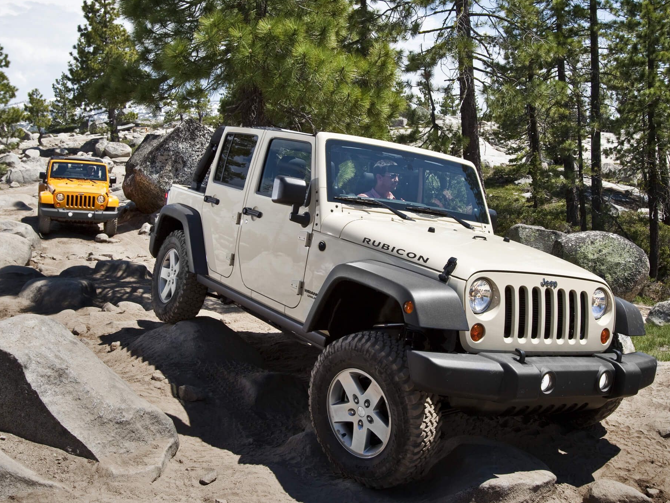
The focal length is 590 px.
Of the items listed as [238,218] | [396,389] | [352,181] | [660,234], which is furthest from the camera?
[660,234]

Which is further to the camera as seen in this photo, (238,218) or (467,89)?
(467,89)

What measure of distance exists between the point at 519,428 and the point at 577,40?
60.3ft

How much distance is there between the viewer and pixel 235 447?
4.20m

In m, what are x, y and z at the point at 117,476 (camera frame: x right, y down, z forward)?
(-1.25, 1.29, 3.35)

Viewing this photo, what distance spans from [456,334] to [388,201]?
1429 millimetres

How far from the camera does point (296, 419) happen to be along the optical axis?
4.71 meters

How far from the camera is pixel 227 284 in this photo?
5.24m

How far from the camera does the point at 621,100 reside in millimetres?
19292

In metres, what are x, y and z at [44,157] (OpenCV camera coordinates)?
(-19.86, -6.43, 40.16)

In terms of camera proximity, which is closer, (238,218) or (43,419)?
(43,419)

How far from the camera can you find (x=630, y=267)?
12.3 meters

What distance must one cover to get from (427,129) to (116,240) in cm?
837

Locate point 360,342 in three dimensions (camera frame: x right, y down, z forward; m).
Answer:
(0.15, 0.53, 3.39)

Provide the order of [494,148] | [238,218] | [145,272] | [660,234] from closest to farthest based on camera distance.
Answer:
[238,218]
[145,272]
[660,234]
[494,148]

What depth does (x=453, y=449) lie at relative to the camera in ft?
12.2

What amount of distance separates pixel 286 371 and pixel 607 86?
18767mm

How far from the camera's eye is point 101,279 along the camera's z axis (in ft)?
30.5

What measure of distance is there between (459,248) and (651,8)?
18.3 meters

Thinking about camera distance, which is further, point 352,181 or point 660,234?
point 660,234

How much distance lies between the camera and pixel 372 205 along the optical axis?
13.9 ft

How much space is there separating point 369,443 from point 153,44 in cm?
824

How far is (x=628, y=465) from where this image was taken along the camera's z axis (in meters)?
3.87
